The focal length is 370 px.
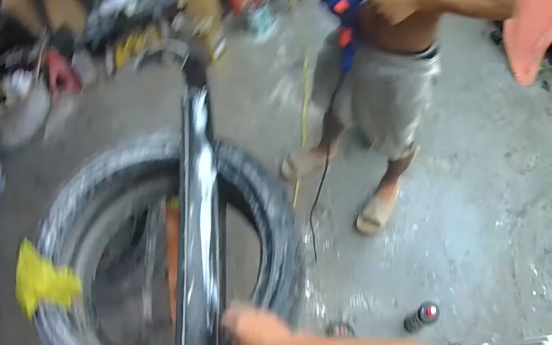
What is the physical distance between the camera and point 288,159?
1790mm

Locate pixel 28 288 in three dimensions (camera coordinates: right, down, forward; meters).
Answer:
(-0.569, 0.259, 0.686)

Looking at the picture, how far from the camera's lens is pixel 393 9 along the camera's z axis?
2.325 feet

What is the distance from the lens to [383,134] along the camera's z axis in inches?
45.73

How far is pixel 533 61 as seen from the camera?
189.1 centimetres

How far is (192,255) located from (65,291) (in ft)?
1.21

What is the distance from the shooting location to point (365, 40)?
942 mm

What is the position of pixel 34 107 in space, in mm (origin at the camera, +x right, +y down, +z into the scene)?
(-1699, -504, 2204)

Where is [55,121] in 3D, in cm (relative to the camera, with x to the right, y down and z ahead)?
(-160.4, -40.5, 235.9)

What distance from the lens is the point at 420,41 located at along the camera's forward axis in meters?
0.91

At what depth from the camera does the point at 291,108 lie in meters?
2.05

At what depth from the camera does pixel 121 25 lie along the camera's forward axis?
247.2 cm

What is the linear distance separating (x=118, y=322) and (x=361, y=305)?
1051 mm

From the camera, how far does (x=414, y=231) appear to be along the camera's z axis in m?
1.58
